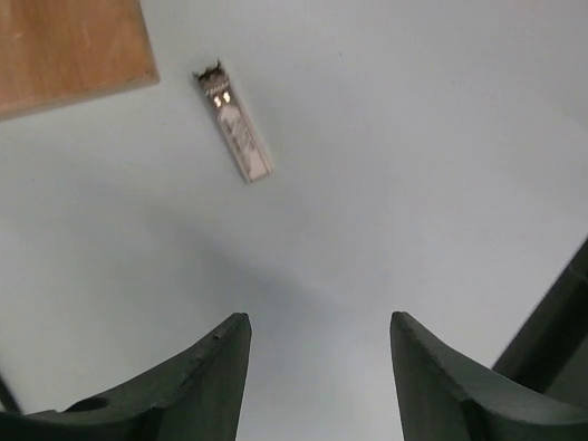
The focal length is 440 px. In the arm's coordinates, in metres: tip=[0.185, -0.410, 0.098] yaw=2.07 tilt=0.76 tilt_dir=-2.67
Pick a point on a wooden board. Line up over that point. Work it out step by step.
Wooden board: pixel (34, 53)
Where the gripper would land: (315, 285)
Error right in the picture: about -0.128 m
Error up in the picture: about 0.111 m
Picture right, in the arm's axes = (cos(yaw), sin(yaw)) = (cos(2.07), sin(2.07)) = (-0.479, 0.878)
Picture up, in the arm's axes = (-sin(yaw), cos(yaw)) = (-0.878, -0.479)
Move = error right * picture right + error up * picture up = -0.128 * (-0.479, 0.878) + 0.111 * (-0.878, -0.479) = (-0.036, -0.166) m
Goal = tip + move = (0.185, -0.410) + (-0.036, -0.166) = (0.149, -0.576) m
Length of the move = sqrt((-0.036)^2 + (-0.166)^2) = 0.170 m
Lined up to begin with (within 0.02 m)? 0.170 >= 0.02, so no
